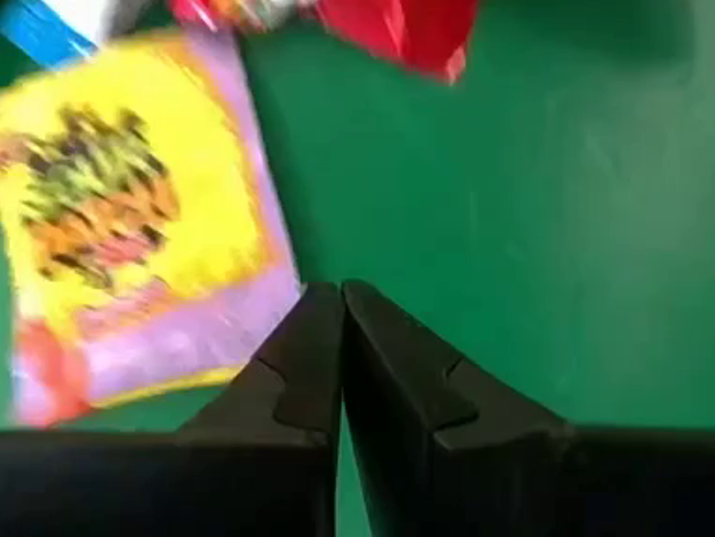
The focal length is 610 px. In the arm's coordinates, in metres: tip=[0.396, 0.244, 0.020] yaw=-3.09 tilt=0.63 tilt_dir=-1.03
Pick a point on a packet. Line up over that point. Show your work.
Packet: pixel (121, 162)
Going straight down, the gripper lands at: (368, 313)
Gap right in the picture ≈ -0.051 m
Gap up in the picture ≈ 0.034 m
Picture right, in the arm's axes = (cos(yaw), sin(yaw)) = (cos(-3.09), sin(-3.09)) = (-0.999, -0.052)
Picture up, in the arm's axes = (-sin(yaw), cos(yaw)) = (0.052, -0.999)
Move = gap right · picture right + gap up · picture up = -0.051 · (-0.999, -0.052) + 0.034 · (0.052, -0.999) = (0.053, -0.031) m
New position = tip + move = (0.396, 0.244) + (0.053, -0.031) = (0.449, 0.213) m
Distance to move = √(0.053² + (-0.031)²) = 0.061 m
Lined up before moving (within 0.02 m)? 0.061 ≥ 0.02, so no
